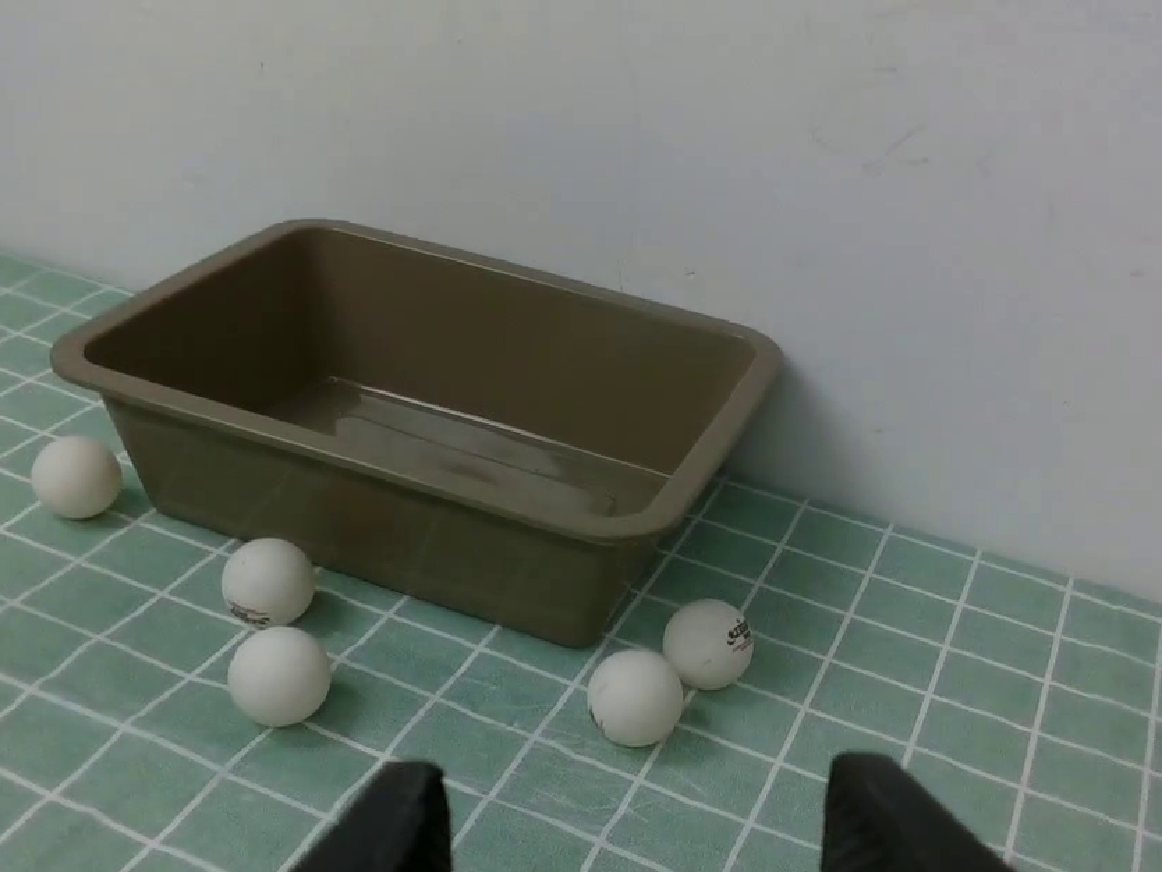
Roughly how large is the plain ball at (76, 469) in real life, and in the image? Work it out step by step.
Real span ~ 4.0 cm
Edges: (76, 436), (76, 518)
Apparent span = 518 - 436 = 82 px
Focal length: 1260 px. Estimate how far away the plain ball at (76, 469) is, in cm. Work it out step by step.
Depth = focal length * real span / apparent span = 1260 * 4.0 / 82 = 61.5 cm
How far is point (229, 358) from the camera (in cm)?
68.0
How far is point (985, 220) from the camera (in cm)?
60.3
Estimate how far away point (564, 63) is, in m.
0.65
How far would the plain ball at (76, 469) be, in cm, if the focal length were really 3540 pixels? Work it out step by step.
Depth = focal length * real span / apparent span = 3540 * 4.0 / 82 = 172.7 cm
